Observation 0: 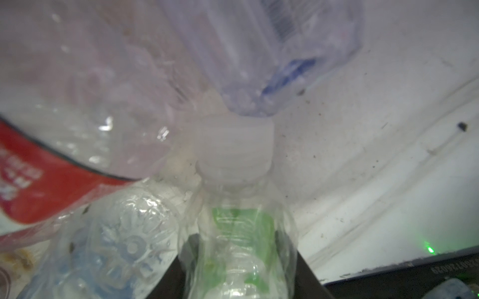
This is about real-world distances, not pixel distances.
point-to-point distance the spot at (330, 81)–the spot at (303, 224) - 3.5 inches
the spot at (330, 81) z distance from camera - 3.4 inches
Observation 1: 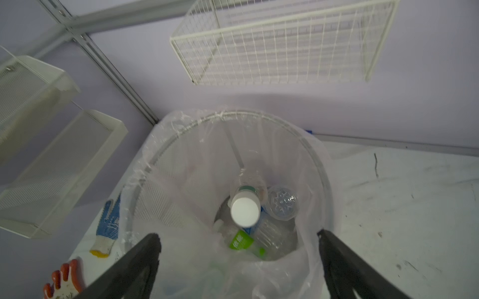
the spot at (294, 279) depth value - 5.8 inches
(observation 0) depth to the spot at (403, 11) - 3.0 inches
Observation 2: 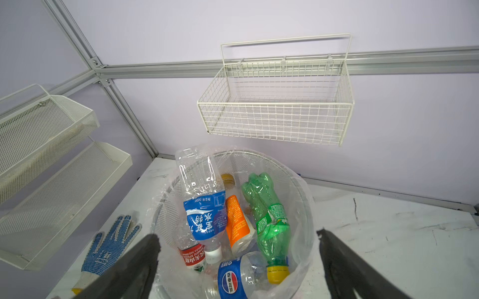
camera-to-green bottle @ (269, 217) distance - 10.3 inches
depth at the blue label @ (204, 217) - 11.6 inches
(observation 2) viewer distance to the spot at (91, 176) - 23.0 inches
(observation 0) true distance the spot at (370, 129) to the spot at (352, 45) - 1.7 inches
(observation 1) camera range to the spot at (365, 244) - 14.5 inches
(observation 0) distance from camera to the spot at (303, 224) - 4.7 inches
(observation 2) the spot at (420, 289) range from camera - 14.8 inches
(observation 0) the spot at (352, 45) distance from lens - 3.2 inches
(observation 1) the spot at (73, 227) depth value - 21.6 inches
